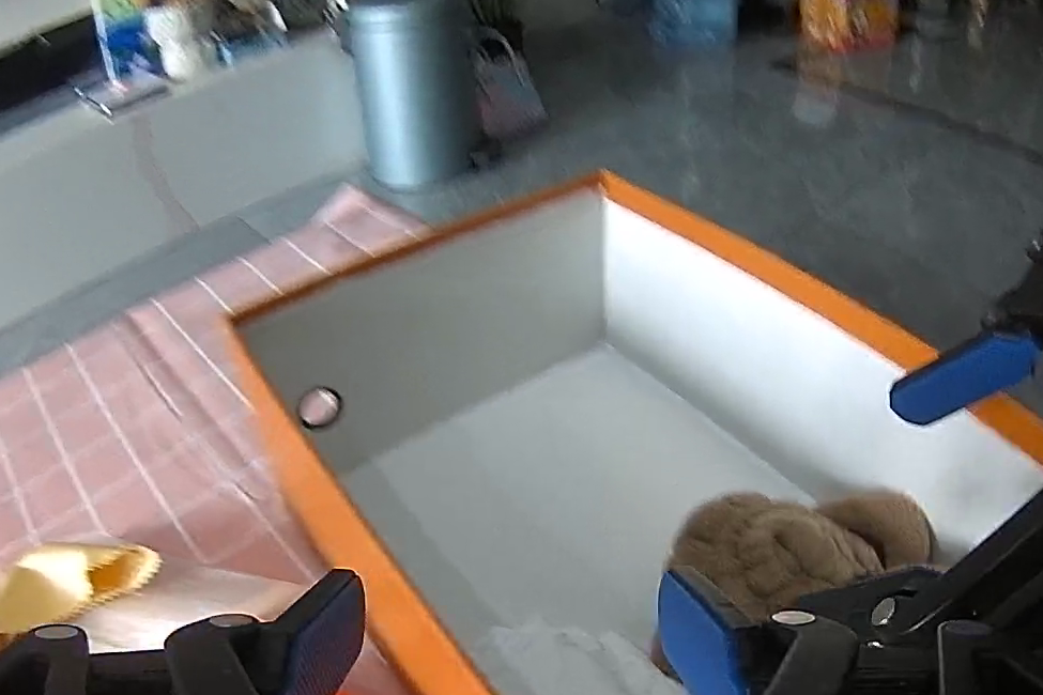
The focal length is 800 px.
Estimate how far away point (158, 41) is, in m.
1.403
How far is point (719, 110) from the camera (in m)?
1.840
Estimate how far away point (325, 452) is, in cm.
38.5
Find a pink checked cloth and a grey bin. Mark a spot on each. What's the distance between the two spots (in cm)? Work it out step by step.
Pink checked cloth: pixel (129, 436), depth ≈ 43.5 cm
Grey bin: pixel (409, 35), depth ≈ 138.5 cm
Gap across the image ≈ 70.3 cm
Depth gap = 138.5 - 43.5 = 95.0 cm
Total distance = √(gap across the image² + depth gap²) = √(70.3² + 95.0²) = 118.2 cm
